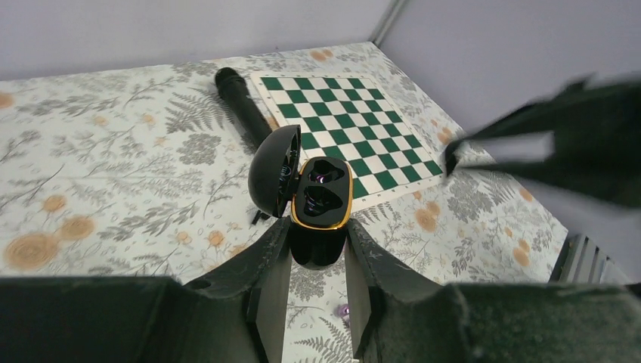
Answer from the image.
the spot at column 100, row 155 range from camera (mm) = 400
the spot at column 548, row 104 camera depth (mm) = 203
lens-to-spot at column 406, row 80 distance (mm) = 876
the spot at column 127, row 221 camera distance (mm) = 367
